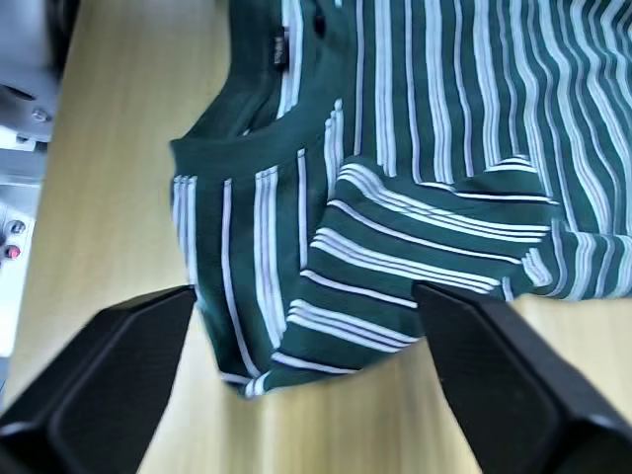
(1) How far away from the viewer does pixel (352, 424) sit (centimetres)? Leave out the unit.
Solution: 15.0
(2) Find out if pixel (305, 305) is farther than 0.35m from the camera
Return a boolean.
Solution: False
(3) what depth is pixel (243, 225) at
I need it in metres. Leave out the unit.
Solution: 0.153
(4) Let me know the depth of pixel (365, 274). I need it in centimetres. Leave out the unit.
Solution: 15.3
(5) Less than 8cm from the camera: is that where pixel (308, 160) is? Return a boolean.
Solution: False
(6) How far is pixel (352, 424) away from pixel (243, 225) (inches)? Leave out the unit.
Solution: 4.5
